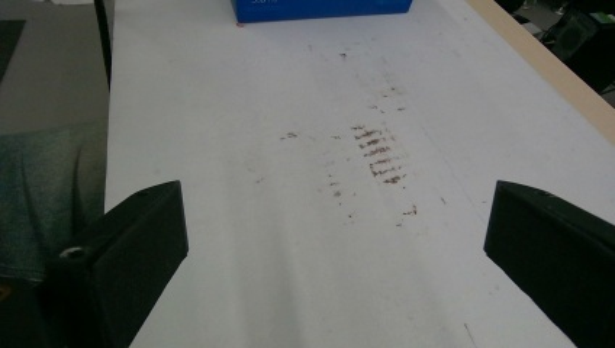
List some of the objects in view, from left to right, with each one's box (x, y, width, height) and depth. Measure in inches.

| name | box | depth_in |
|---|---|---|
| black electronic device | [0, 181, 189, 167] | 2.7 |
| black electronic device | [484, 181, 131, 167] | 3.3 |
| black electronic device | [545, 7, 70, 86] | 47.3 |

